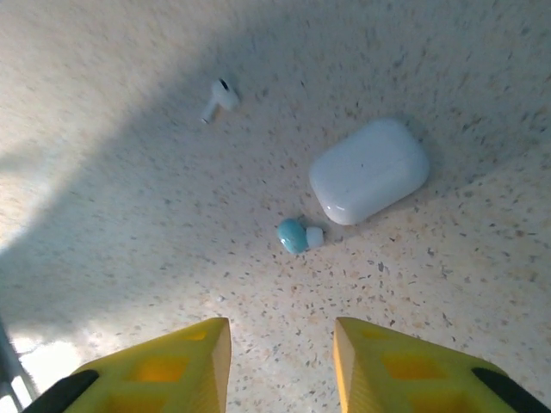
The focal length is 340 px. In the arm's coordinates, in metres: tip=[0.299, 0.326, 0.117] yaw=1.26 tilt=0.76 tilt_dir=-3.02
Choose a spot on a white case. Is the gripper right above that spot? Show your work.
White case: at (369, 169)
Going straight down, the gripper lands at: (350, 308)
Offset right in the picture: about 0.018 m
Offset up in the picture: about 0.071 m
Picture right, in the arm's axes = (cos(yaw), sin(yaw)) = (cos(1.26), sin(1.26)) = (0.306, 0.952)
Picture up, in the arm's axes = (-sin(yaw), cos(yaw)) = (-0.952, 0.306)
Move = offset right * picture right + offset up * picture up = 0.018 * (0.306, 0.952) + 0.071 * (-0.952, 0.306) = (-0.062, 0.039) m
New position = tip + move = (0.299, 0.326) + (-0.062, 0.039) = (0.237, 0.365) m
Length of the move = sqrt((-0.062)^2 + 0.039^2) = 0.073 m
Lined up (within 0.02 m)? 0.073 >= 0.02, so no
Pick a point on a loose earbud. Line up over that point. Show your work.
Loose earbud: at (293, 235)
Going straight down, the gripper lands at: (350, 308)
Offset right in the picture: about -0.027 m
Offset up in the picture: about 0.041 m
Picture right, in the arm's axes = (cos(yaw), sin(yaw)) = (cos(1.26), sin(1.26)) = (0.306, 0.952)
Picture up, in the arm's axes = (-sin(yaw), cos(yaw)) = (-0.952, 0.306)
Move = offset right * picture right + offset up * picture up = -0.027 * (0.306, 0.952) + 0.041 * (-0.952, 0.306) = (-0.047, -0.013) m
New position = tip + move = (0.299, 0.326) + (-0.047, -0.013) = (0.252, 0.313) m
Length of the move = sqrt((-0.047)^2 + (-0.013)^2) = 0.049 m
Lined up before the move (within 0.02 m)? 0.049 >= 0.02, so no
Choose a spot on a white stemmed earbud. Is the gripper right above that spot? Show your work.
White stemmed earbud: at (217, 98)
Going straight down, the gripper lands at: (350, 308)
Offset right in the picture: about -0.080 m
Offset up in the picture: about 0.138 m
Picture right, in the arm's axes = (cos(yaw), sin(yaw)) = (cos(1.26), sin(1.26)) = (0.306, 0.952)
Picture up, in the arm's axes = (-sin(yaw), cos(yaw)) = (-0.952, 0.306)
Move = offset right * picture right + offset up * picture up = -0.080 * (0.306, 0.952) + 0.138 * (-0.952, 0.306) = (-0.156, -0.034) m
New position = tip + move = (0.299, 0.326) + (-0.156, -0.034) = (0.143, 0.292) m
Length of the move = sqrt((-0.156)^2 + (-0.034)^2) = 0.160 m
Lined up (within 0.02 m)? 0.160 >= 0.02, so no
